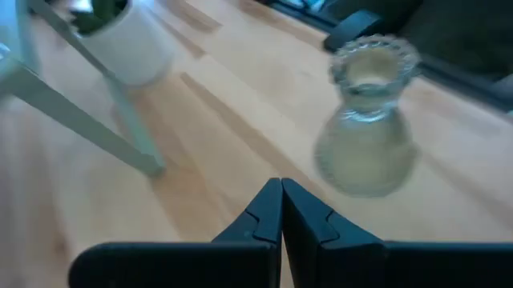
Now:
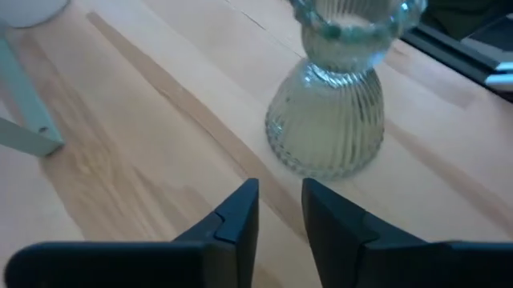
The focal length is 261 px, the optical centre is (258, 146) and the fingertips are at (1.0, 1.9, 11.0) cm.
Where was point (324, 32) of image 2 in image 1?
[348, 91]
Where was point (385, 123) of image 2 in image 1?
[418, 152]
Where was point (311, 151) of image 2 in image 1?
[352, 172]
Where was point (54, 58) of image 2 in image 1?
[158, 107]
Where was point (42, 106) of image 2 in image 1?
[150, 141]
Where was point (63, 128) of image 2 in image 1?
[165, 156]
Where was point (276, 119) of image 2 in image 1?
[322, 149]
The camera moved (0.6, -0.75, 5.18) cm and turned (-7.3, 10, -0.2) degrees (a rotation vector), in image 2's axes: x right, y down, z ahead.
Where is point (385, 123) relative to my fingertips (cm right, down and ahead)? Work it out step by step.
Match in image 1: (418, 152)
Lens distortion: small
With the camera's turn undone = (418, 152) rotated by (7.3, -10, 0.2) degrees = (361, 120)
Parallax in x = 361 - 385 = -24 px
Pixels from centre = 361 - 258 = 103 px
Depth = (focal length * move right - pixels from centre * move ahead) / parallax = (261 * 0.6 - 103 * 5.18) / (-24) = (156.6 - 533.54) / (-24) = -376.94 / (-24) = 15.7 cm
Right of the camera ≈ 7.8 cm
Down from the camera ≈ -1.4 cm
From the fingertips = (right, down, depth) - fingertips = (7.8, -1.4, 15.7) - (1.0, 1.9, 11.0) = (6.8, -3.3, 4.7) cm
Between the fingers? no
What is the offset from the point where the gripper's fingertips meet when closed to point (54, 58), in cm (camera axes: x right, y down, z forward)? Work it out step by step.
Match in image 1: (158, 107)
Lens distortion: small
With the camera's turn undone = (158, 107) rotated by (7.3, -10, 0.2) degrees = (98, 66)
Parallax in x = 98 - 54 = 44 px
Pixels from centre = 98 - 258 = -160 px
Depth = (focal length * move right - pixels from centre * move ahead) / parallax = (261 * 0.6 - (-160) * 5.18) / 44 = (156.6 - (-828.8)) / 44 = 985.4 / 44 = 22.4 cm
Right of the camera ≈ -17.8 cm
Down from the camera ≈ -7.7 cm
From the fingertips = (right, down, depth) - fingertips = (-17.8, -7.7, 22.4) - (1.0, 1.9, 11.0) = (-18.8, -9.6, 11.4) cm
Between the fingers? no
